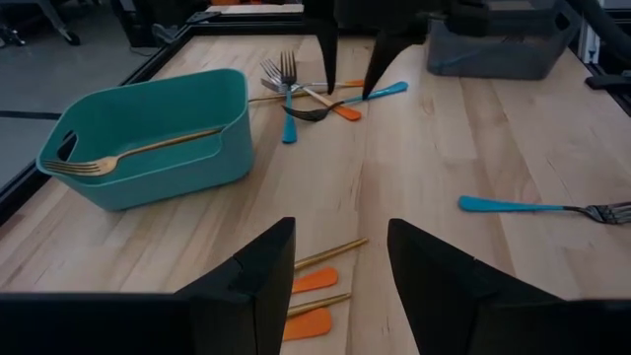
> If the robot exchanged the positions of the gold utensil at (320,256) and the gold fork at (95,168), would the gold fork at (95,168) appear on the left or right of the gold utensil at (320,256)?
right
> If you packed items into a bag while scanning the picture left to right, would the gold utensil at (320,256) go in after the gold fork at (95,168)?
yes
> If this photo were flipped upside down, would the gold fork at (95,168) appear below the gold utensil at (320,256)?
yes
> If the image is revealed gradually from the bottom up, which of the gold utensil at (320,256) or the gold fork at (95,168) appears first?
the gold utensil
